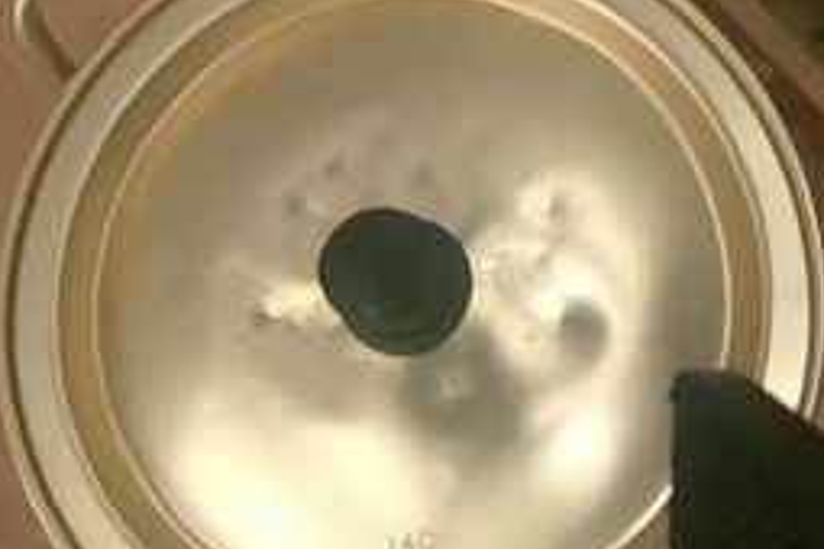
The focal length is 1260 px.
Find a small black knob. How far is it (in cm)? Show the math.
Location: (395, 272)
Opposite edges: (364, 340), (423, 222)
Size in the image = sqrt((423 - 364)^2 + (340 - 222)^2) = 132 px
True size: about 2.5 cm
Distance from the camera = focal length * true size / size in the image = 1260 * 2.5 / 132 = 23.9 cm
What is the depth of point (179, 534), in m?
0.26
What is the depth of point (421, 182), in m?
0.26
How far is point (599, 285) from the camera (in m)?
0.26
